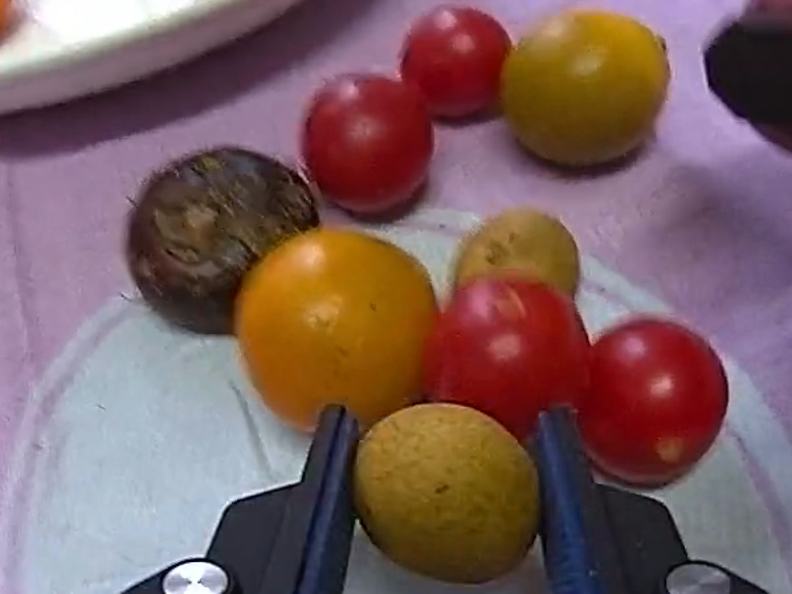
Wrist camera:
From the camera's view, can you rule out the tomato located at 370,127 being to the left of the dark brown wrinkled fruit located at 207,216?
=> yes
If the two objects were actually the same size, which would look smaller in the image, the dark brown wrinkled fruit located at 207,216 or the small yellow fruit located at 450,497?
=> the dark brown wrinkled fruit
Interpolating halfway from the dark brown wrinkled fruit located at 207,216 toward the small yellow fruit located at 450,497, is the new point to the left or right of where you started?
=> right
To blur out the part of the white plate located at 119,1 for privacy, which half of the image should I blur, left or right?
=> left
